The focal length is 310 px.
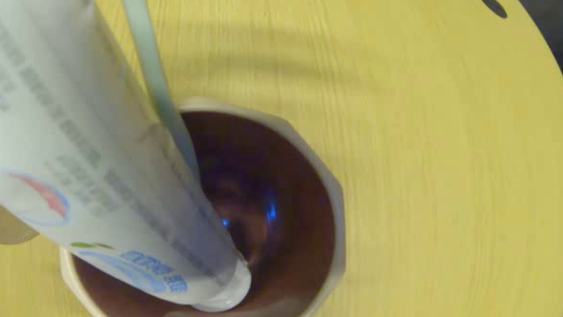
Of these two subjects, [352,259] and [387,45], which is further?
[387,45]

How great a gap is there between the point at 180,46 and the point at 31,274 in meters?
0.204

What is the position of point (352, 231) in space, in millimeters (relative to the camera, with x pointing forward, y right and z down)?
(194, 47, 51)

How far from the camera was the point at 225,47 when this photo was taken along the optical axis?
0.205 metres

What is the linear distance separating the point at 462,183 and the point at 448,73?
109 millimetres

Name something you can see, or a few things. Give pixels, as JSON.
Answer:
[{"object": "toothpaste tube", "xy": [17, 91]}]

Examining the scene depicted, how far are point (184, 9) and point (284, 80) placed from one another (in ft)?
0.325

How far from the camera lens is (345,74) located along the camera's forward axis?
0.720 ft

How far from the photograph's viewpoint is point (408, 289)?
0.640ft

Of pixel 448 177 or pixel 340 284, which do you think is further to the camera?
pixel 448 177

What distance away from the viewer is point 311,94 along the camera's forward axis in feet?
0.687

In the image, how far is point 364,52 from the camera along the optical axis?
0.229 metres

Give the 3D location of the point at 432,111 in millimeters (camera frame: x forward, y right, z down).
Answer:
(231, 124, -45)

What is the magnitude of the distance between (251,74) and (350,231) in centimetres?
13.1

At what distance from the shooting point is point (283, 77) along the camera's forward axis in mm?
208

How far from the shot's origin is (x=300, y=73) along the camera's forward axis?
8.33 inches

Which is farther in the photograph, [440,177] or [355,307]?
[440,177]

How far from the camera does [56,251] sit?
148mm
